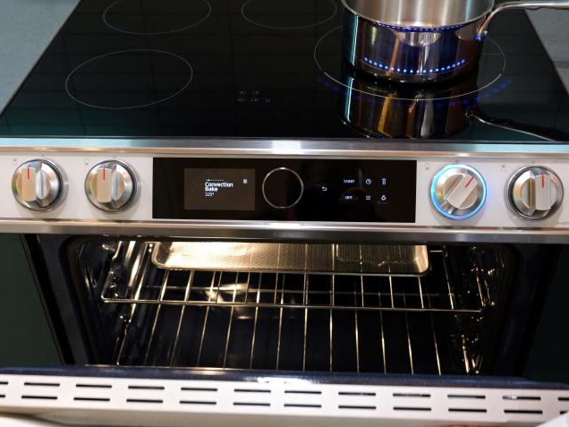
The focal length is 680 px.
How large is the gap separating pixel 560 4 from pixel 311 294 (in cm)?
67

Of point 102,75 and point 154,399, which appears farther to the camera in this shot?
point 102,75

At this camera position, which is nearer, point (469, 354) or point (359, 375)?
point (359, 375)

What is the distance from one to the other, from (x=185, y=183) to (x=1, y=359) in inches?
23.3

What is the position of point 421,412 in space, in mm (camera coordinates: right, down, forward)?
(149, 216, 726)

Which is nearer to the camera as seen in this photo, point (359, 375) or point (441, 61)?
point (359, 375)

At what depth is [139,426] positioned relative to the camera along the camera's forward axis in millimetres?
807

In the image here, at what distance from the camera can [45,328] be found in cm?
121

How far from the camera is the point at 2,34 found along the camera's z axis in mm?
1232

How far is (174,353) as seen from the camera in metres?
1.31

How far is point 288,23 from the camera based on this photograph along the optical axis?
125 centimetres

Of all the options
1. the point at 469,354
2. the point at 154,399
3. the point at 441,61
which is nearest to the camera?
the point at 154,399

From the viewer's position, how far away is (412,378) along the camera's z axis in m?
0.79

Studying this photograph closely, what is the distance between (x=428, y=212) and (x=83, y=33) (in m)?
0.71

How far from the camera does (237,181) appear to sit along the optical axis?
950 millimetres

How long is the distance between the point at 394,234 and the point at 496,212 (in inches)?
5.7

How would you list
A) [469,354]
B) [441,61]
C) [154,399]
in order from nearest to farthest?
[154,399] → [441,61] → [469,354]

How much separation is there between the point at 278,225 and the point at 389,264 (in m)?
0.38

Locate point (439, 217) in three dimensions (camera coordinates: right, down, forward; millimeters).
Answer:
(215, 6, 933)

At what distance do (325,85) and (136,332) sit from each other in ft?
2.01

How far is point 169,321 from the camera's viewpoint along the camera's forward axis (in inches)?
53.2

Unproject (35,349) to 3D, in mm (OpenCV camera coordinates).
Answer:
(-454, 249, 1251)

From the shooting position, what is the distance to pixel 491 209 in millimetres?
926
